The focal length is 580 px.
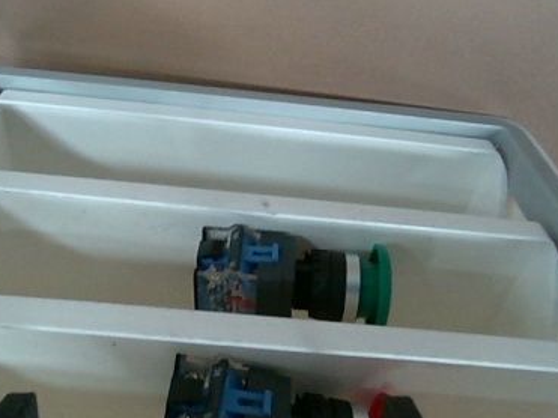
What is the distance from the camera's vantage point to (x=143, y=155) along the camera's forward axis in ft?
0.958

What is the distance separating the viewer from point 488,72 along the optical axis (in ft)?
0.970

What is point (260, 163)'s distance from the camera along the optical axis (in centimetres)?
29.6

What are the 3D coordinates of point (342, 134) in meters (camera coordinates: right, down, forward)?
(0.031, -0.037, 0.289)

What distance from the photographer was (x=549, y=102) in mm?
306

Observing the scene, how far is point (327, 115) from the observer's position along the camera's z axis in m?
0.293

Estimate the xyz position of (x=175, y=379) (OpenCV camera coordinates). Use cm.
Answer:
(-3.3, 5.4, 18.2)

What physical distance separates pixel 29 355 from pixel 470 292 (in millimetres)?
177

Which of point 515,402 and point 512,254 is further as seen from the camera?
point 512,254

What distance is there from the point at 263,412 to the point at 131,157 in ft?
0.524

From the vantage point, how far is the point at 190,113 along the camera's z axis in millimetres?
282

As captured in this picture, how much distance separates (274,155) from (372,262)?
84 millimetres

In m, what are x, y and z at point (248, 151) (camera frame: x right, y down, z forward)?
(-0.015, -0.029, 0.292)

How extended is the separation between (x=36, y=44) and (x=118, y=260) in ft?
0.404

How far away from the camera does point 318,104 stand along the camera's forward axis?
293mm

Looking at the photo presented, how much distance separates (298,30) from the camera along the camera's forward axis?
0.282 meters

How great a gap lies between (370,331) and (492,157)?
0.145 m

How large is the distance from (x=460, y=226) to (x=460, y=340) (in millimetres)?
63

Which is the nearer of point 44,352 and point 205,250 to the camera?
point 44,352

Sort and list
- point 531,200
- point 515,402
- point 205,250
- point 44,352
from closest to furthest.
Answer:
point 44,352 < point 515,402 < point 205,250 < point 531,200

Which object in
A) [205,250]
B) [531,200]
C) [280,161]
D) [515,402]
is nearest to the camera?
[515,402]

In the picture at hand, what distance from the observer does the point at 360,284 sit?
0.230m

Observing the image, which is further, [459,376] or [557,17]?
[557,17]
